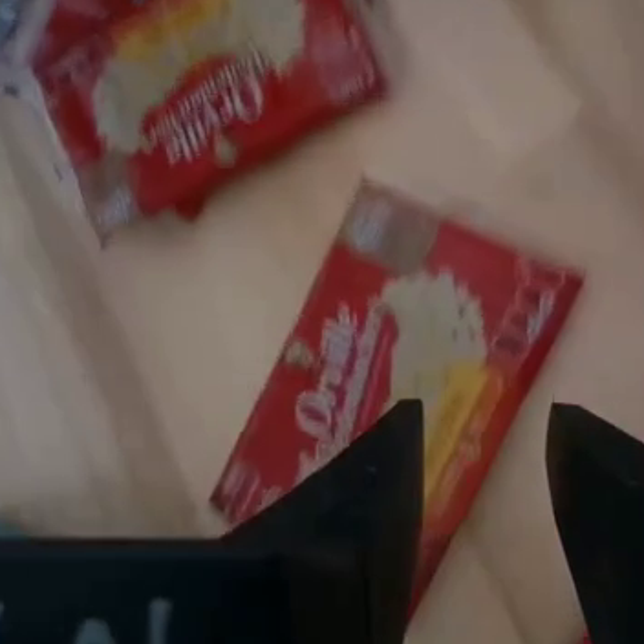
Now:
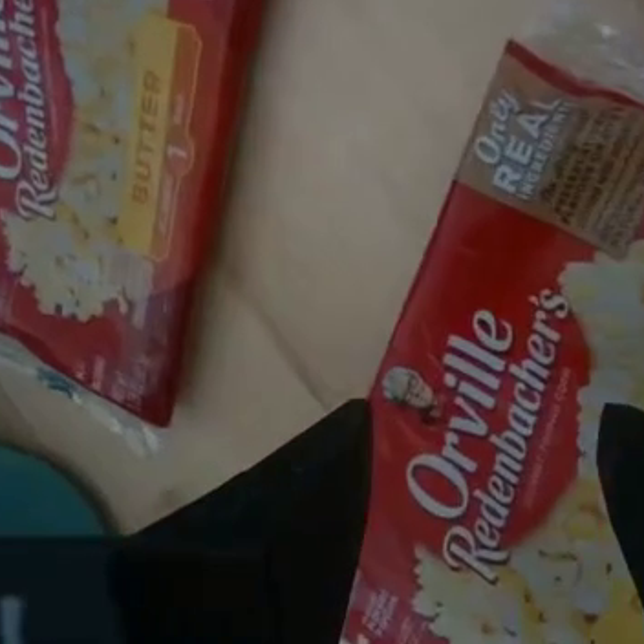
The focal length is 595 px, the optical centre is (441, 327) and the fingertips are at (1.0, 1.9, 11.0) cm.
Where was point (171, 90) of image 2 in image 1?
[472, 409]
